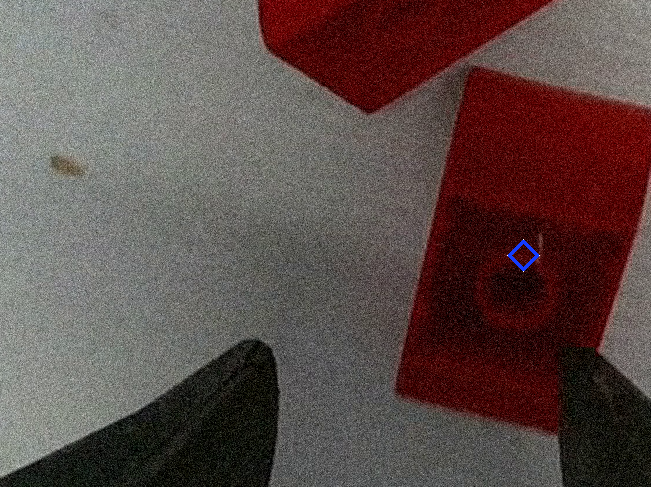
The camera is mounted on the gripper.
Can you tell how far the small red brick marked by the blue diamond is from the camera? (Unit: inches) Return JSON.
{"result_in": 5.8}
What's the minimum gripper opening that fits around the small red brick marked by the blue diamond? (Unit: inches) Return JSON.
{"result_in": 1.3}
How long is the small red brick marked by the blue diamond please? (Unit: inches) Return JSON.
{"result_in": 2.3}
